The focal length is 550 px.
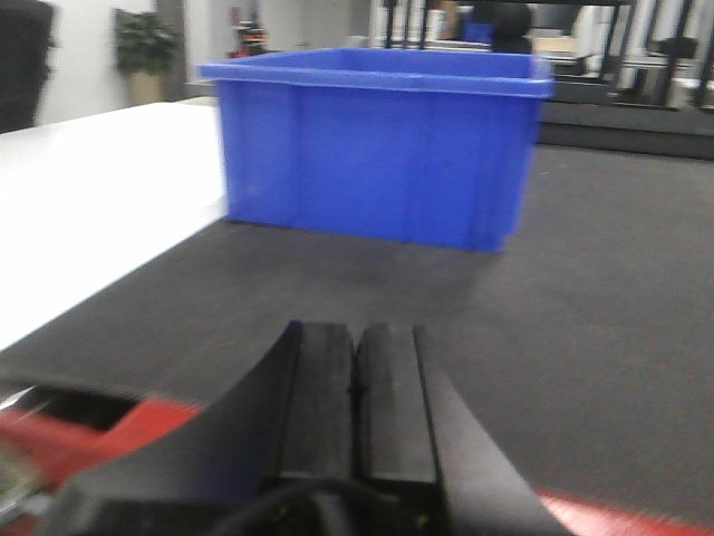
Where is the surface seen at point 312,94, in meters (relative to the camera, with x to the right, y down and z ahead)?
(-0.030, -0.144, 0.534)

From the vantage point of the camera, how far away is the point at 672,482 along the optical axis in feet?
0.934

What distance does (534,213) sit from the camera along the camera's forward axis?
27.41 inches

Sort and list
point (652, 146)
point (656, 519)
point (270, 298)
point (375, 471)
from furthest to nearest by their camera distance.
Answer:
point (652, 146)
point (270, 298)
point (656, 519)
point (375, 471)

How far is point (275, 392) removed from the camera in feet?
0.303

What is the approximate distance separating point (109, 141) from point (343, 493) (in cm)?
107.1

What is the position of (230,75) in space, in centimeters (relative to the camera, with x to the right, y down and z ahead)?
(-11.1, -16.4, 54.2)

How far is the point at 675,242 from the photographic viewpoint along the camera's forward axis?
621 millimetres

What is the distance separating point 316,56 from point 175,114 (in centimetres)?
62.4

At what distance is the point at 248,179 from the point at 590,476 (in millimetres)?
431

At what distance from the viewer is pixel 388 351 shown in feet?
0.360

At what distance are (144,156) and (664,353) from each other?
80.0cm

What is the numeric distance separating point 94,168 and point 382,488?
887mm

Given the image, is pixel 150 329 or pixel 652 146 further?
pixel 652 146

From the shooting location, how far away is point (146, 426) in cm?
29.9

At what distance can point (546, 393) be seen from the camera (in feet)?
1.161

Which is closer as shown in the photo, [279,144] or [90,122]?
[279,144]

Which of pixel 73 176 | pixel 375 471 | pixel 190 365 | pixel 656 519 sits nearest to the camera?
pixel 375 471

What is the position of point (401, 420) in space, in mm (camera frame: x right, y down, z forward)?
(9, 29, 89)

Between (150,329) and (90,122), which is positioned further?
(90,122)

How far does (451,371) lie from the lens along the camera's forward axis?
1.217 feet

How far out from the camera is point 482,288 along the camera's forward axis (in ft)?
1.600

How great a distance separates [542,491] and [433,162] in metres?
0.327
